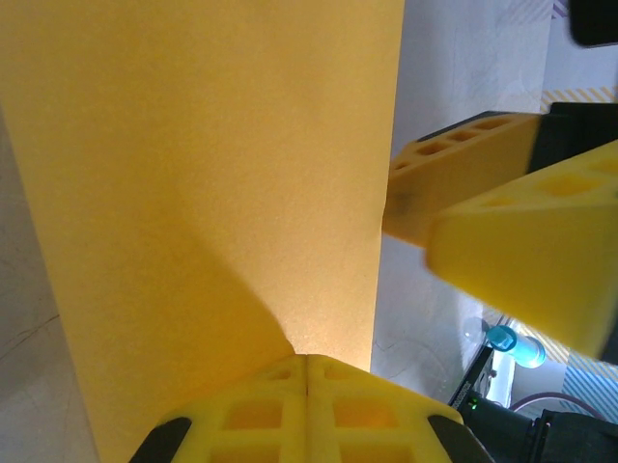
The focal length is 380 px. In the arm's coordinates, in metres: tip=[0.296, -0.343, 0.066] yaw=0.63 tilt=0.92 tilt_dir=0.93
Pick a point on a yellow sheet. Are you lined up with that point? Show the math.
Yellow sheet: at (203, 142)
Spot straight below the gripper: (193, 324)
Offset right in the picture ≈ -0.010 m, after correcting for the viewing angle (in raw pixels, the point is right of the landing spot)
Offset up in the picture ≈ 0.056 m
Picture right, in the arm's axes = (cos(yaw), sin(yaw)) = (cos(0.63), sin(0.63)) = (0.808, 0.589)
Picture up, in the arm's axes = (-sin(yaw), cos(yaw)) = (-0.589, 0.808)
Move = offset right × picture right + offset up × picture up = -0.010 × (0.808, 0.589) + 0.056 × (-0.589, 0.808) = (-0.041, 0.039) m
Target = tip + move = (0.296, -0.343) + (-0.041, 0.039) = (0.255, -0.304) m
Distance to move = √((-0.041)² + 0.039²) = 0.057 m
Lined up (within 0.02 m)? 0.057 ≥ 0.02, so no
